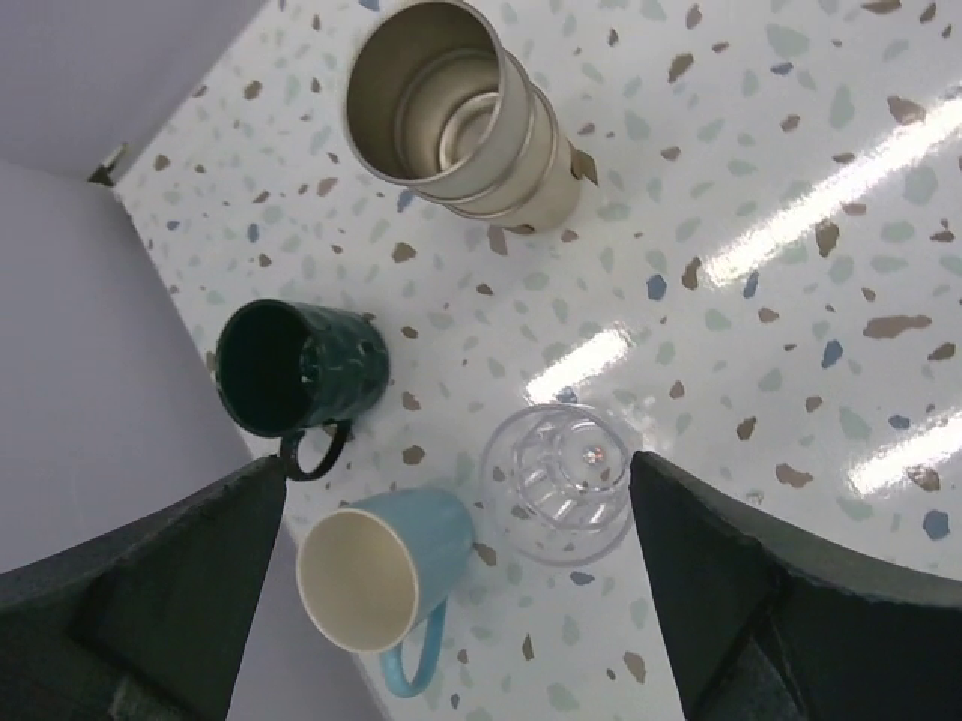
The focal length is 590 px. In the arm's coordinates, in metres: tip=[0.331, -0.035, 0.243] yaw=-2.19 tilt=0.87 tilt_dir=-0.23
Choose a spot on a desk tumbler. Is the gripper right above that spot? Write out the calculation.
Desk tumbler: pixel (559, 481)
Going straight down, the gripper lands at: (627, 386)
Gap right in the picture: about -0.042 m
Gap up in the picture: about -0.065 m
Picture right, in the arm's axes = (cos(yaw), sin(yaw)) = (cos(-2.19), sin(-2.19)) = (-0.580, -0.814)
Picture up, in the arm's axes = (-sin(yaw), cos(yaw)) = (0.814, -0.580)
Move = gap right * picture right + gap up * picture up = -0.042 * (-0.580, -0.814) + (-0.065) * (0.814, -0.580) = (-0.029, 0.072) m
Goal = tip + move = (0.331, -0.035) + (-0.029, 0.072) = (0.302, 0.037) m
Length of the move = sqrt((-0.029)^2 + 0.072^2) = 0.078 m
Lined up (within 0.02 m)? 0.078 >= 0.02, so no
